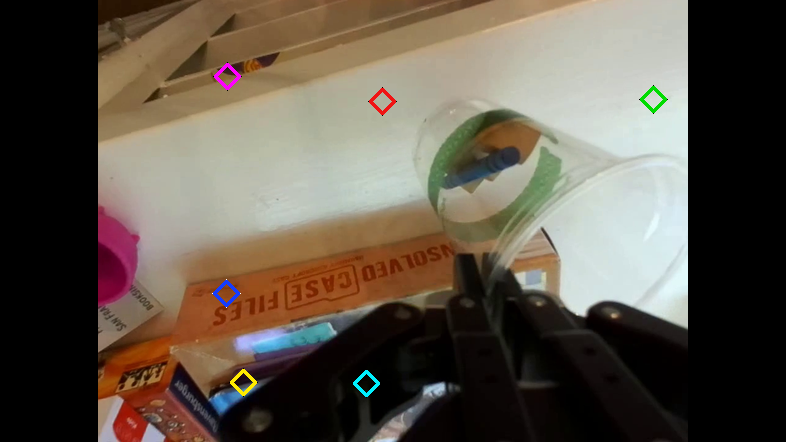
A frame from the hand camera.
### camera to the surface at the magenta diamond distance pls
599 millimeters from the camera.

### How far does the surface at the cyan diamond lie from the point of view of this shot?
It's 102 millimeters away.

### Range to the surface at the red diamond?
Estimated at 257 millimeters.

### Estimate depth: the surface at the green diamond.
277 millimeters, roughly.

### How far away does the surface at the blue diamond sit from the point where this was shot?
Its depth is about 303 millimeters.

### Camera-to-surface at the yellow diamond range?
Close to 300 millimeters.

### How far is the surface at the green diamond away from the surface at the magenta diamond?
About 511 millimeters.

